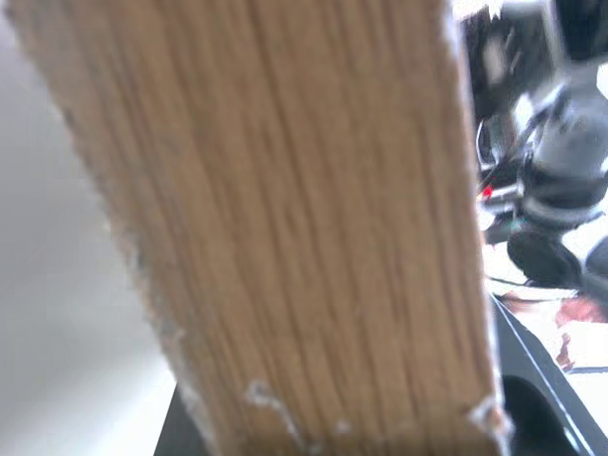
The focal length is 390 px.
<question>How far is the surface at (x=533, y=257) from the surface at (x=274, y=31)?</question>
<answer>Approximately 38.1cm.</answer>
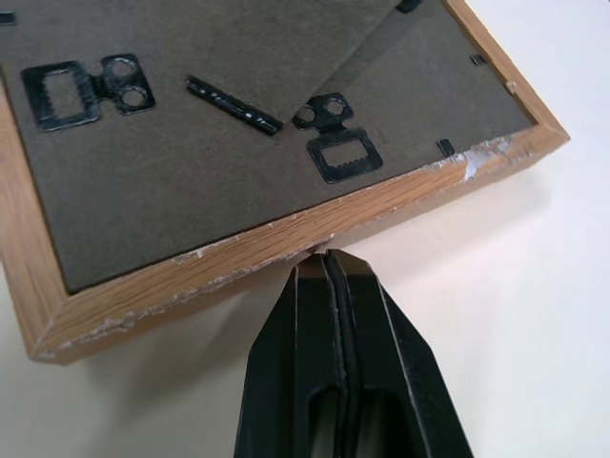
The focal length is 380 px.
<question>How far is the surface at (x=470, y=155) from the surface at (x=446, y=309)?</question>
<answer>Approximately 5.0cm.</answer>
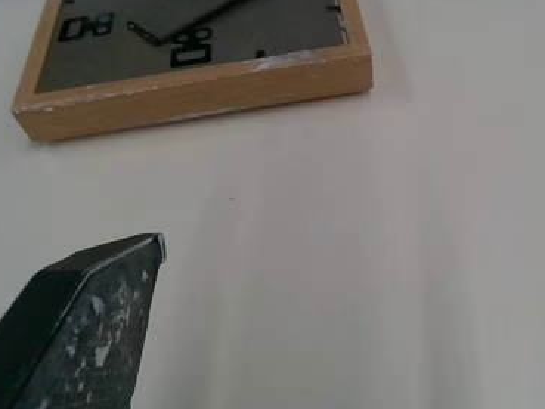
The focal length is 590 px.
<question>How far is the surface at (x=203, y=124) from the surface at (x=259, y=384)?</question>
<answer>Approximately 11.9cm.</answer>
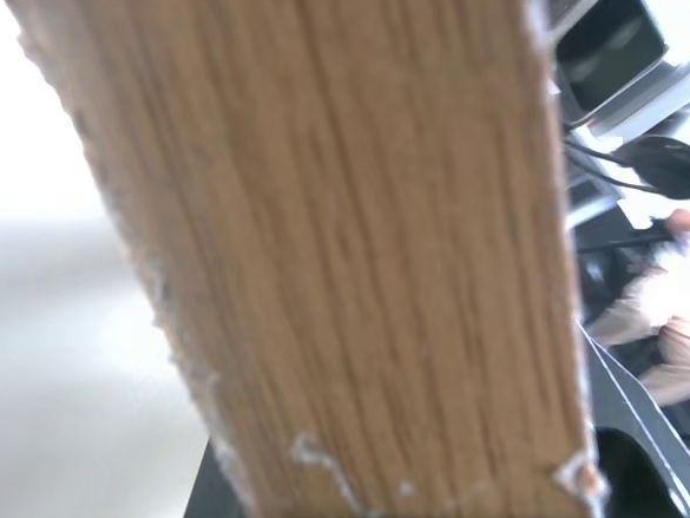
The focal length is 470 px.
<question>How far is the surface at (x=644, y=393) from the surface at (x=340, y=292)?</question>
<answer>Approximately 5.5cm.</answer>
